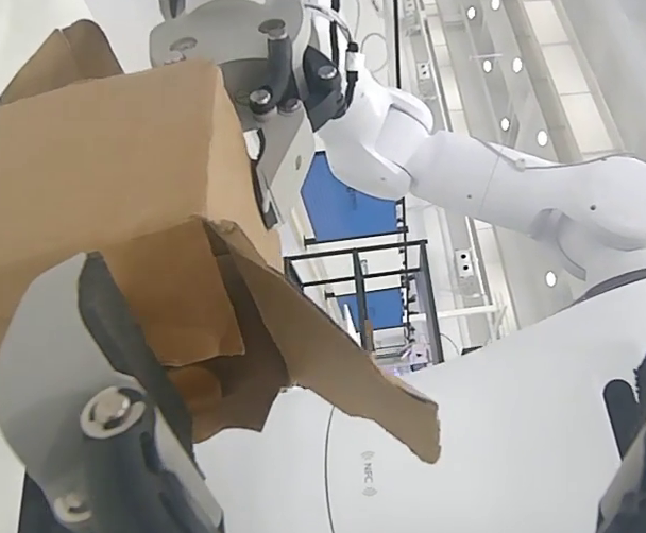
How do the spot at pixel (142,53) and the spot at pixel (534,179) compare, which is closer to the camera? the spot at pixel (534,179)
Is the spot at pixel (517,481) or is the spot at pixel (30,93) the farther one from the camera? the spot at pixel (517,481)
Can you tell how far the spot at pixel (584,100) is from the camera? 510.5 cm
